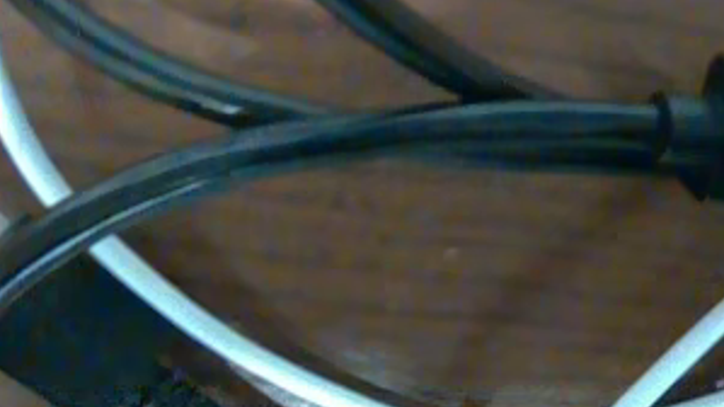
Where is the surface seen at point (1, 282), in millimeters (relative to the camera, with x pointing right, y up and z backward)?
(-36, -8, -85)

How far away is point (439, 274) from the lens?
0.096m

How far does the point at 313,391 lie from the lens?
9.3cm

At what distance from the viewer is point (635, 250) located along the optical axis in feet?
0.314

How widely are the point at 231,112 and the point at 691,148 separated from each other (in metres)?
0.051

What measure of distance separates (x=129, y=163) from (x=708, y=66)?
0.069 m

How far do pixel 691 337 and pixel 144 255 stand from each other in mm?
65

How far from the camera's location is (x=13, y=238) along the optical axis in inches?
3.35

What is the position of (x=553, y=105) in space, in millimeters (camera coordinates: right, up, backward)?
(21, 11, -85)

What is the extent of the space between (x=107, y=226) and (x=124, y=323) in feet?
0.046

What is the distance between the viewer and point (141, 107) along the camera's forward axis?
0.304 feet

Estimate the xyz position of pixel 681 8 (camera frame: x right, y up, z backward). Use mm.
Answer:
(38, 23, -91)

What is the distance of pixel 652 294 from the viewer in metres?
0.097

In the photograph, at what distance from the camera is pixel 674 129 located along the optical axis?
0.274 feet

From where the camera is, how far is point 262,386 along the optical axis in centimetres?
9.8

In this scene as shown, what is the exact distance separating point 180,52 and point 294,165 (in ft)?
0.064

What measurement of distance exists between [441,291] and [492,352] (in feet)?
0.034

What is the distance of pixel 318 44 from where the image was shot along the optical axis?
0.301ft
